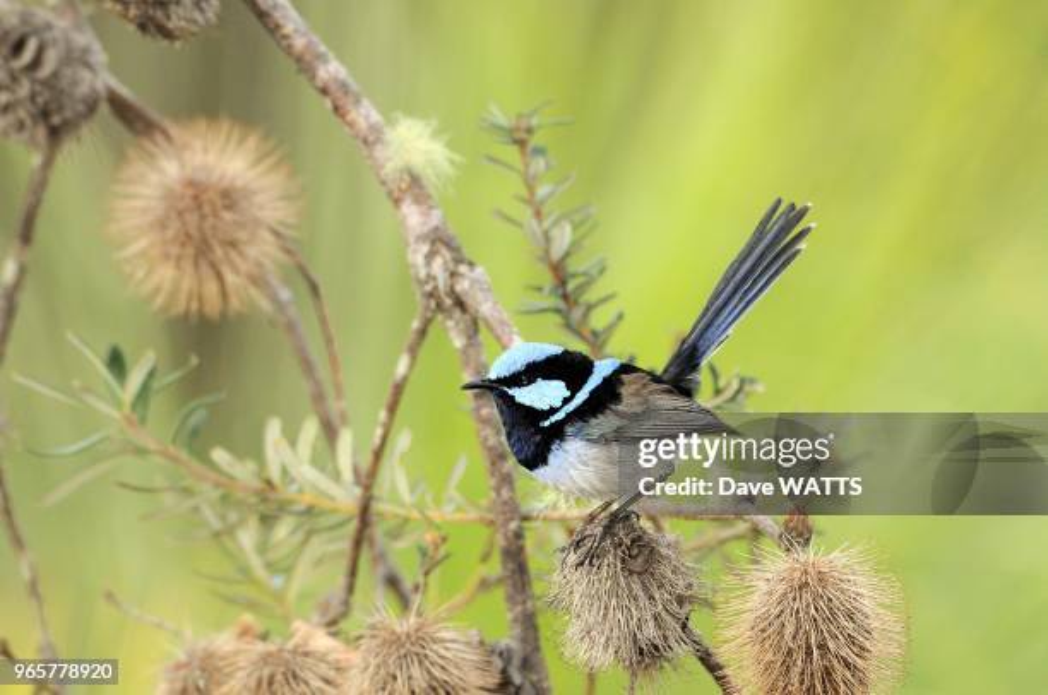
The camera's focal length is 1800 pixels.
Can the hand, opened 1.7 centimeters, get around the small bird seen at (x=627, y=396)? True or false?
False.
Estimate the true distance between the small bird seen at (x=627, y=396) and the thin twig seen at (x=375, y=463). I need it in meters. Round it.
0.09 meters.
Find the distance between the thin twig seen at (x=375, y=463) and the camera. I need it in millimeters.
530 millimeters.
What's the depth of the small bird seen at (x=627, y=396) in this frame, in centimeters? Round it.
49 centimeters.
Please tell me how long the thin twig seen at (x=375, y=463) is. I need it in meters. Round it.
0.10 meters.
